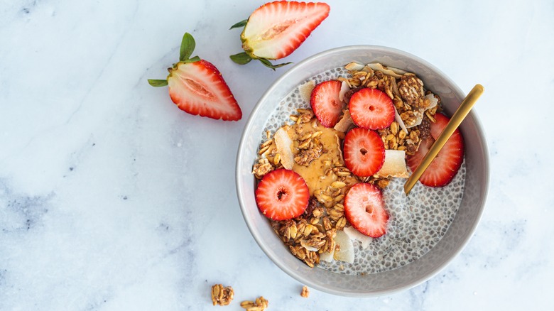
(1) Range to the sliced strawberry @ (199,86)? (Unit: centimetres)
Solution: 46.4 cm.
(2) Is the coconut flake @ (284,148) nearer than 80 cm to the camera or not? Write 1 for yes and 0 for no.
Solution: 1
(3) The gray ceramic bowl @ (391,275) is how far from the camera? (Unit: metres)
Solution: It's roughly 0.456 m from the lens.
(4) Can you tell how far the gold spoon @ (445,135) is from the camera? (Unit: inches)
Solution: 16.7 in or so.
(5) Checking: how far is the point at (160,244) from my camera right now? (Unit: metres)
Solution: It's about 0.476 m away.
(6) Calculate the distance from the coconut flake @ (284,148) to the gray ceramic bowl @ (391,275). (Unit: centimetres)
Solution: They're about 9.9 cm apart.
